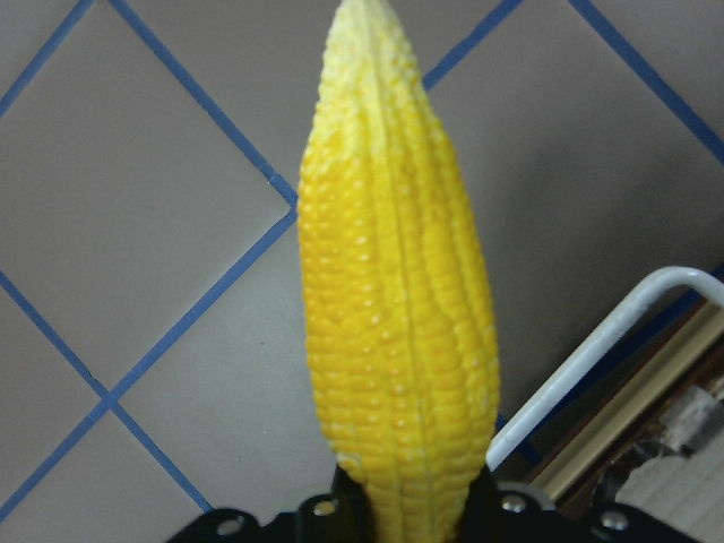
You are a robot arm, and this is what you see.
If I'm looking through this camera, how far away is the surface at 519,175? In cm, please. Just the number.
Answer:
37.6
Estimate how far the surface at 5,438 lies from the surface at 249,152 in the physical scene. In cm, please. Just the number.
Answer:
34.8
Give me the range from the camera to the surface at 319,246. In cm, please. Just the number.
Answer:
11.3
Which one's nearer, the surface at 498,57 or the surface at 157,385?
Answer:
surface at 498,57
